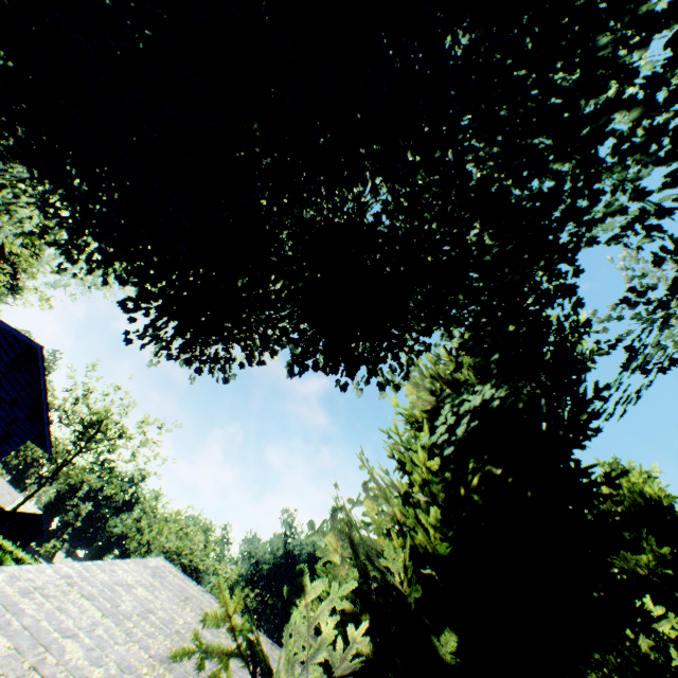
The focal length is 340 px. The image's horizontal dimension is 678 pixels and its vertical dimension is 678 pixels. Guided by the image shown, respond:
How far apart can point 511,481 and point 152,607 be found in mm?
7905

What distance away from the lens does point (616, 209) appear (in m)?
7.75

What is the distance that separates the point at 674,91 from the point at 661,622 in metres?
19.4

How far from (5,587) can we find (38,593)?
0.47 metres

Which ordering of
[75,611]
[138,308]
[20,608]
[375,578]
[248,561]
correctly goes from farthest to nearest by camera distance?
[248,561]
[375,578]
[138,308]
[75,611]
[20,608]

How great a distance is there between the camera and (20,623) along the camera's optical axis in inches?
173

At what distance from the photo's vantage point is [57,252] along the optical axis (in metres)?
11.0

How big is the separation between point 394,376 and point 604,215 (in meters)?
6.18

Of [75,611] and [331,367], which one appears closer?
[75,611]

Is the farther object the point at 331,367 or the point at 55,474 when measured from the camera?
the point at 55,474

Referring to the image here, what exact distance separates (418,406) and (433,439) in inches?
130

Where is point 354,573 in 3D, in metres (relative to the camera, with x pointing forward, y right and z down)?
(6.43, 0.29, 4.45)

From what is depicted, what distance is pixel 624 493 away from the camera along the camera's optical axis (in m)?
19.4

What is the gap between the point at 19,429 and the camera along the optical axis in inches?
671

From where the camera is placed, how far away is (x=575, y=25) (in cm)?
625

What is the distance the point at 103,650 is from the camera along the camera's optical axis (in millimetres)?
4789

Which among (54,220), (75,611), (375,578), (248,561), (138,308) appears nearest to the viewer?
(75,611)

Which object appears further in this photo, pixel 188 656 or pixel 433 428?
pixel 433 428

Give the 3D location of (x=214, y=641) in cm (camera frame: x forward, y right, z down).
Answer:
(684, -251, 610)

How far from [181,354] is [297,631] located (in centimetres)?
609

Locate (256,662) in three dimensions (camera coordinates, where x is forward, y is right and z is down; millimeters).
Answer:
(5621, -1361, 5366)

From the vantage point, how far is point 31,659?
3.98m

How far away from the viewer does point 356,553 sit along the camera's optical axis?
24.3 feet
